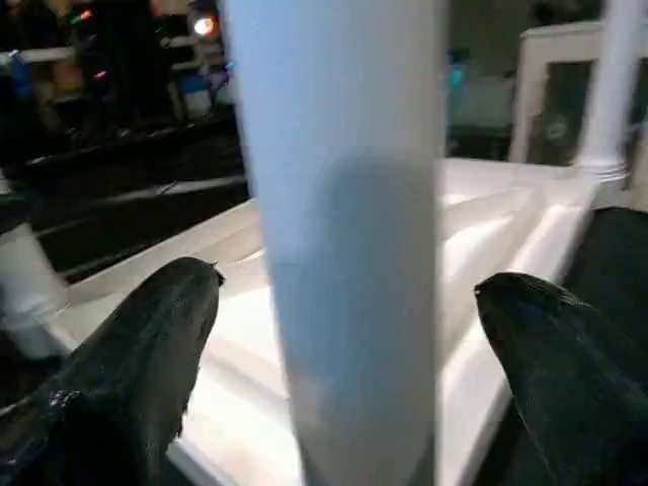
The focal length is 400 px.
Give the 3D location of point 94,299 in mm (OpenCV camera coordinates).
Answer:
(-209, 46, 357)

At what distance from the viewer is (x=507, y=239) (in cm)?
36.6

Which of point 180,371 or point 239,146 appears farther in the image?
point 239,146

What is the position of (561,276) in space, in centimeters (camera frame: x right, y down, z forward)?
(18.8, 2.3, 31.9)

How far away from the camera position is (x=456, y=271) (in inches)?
12.78

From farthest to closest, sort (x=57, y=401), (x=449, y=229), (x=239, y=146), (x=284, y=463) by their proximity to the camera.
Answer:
(x=239, y=146) > (x=449, y=229) > (x=284, y=463) > (x=57, y=401)

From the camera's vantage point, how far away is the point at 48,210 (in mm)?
651

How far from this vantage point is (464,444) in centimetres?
18.5

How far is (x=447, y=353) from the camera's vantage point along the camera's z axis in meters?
0.243

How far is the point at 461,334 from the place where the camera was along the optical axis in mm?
256

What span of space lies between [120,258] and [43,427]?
0.446 meters

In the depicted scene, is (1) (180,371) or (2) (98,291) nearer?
(1) (180,371)

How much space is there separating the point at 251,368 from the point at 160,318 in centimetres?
20.7

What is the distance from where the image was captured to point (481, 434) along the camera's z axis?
0.622ft

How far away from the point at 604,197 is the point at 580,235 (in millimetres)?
111

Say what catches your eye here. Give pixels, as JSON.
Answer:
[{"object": "leg", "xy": [345, 253]}]

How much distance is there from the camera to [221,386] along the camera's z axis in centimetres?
23.9

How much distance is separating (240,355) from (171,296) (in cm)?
21.4
